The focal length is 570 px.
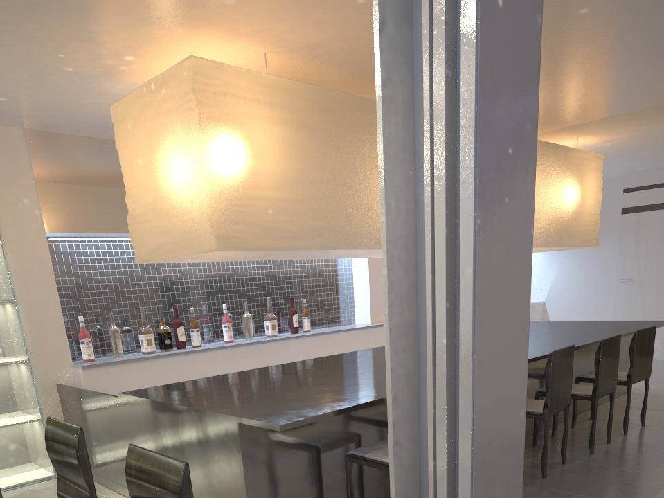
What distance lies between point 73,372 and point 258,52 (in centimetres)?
132

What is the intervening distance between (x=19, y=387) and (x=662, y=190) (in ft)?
13.1

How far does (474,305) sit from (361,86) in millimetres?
1412

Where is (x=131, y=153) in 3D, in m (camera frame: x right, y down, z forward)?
(-0.55, -0.24, 1.79)

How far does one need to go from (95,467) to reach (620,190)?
3.88 metres

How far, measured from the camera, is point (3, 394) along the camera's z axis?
79.8 inches

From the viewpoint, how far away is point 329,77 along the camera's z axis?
78.1 inches

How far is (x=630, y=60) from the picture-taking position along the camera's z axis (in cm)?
202

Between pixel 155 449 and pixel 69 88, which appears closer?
pixel 155 449

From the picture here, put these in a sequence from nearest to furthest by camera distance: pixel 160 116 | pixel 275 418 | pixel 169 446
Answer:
1. pixel 275 418
2. pixel 169 446
3. pixel 160 116

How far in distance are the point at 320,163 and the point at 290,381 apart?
619 millimetres

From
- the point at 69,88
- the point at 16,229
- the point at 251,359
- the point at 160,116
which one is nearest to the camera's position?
the point at 160,116

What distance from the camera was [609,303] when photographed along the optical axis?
4.31 metres

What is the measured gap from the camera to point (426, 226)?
832 mm

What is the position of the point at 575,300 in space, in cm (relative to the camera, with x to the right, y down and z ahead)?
(185, 37, 450)

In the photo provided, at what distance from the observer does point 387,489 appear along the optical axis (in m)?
1.63

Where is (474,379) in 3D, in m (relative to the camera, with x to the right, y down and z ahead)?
(0.19, 0.17, 0.77)

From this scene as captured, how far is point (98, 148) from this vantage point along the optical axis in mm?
2437

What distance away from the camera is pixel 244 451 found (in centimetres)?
130

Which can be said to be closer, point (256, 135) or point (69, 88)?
point (256, 135)

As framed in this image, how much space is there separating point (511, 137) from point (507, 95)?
0.05 meters

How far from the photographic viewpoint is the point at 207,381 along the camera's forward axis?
1.88 meters

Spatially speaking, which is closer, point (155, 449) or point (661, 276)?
point (155, 449)
